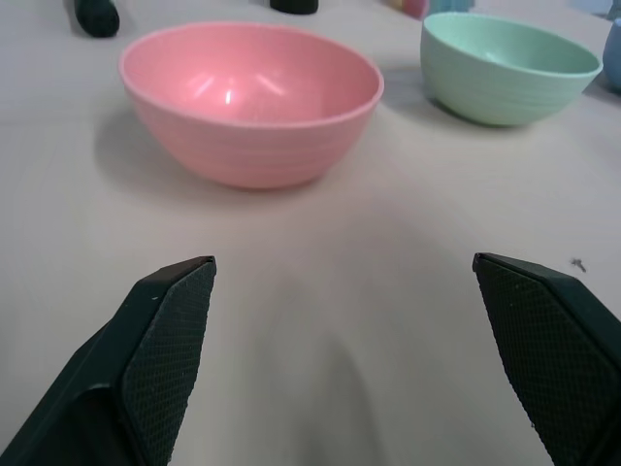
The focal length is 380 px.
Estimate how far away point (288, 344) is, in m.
0.155
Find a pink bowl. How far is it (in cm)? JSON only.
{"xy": [250, 102], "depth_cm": 27.5}
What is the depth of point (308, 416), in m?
0.135
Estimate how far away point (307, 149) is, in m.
0.189
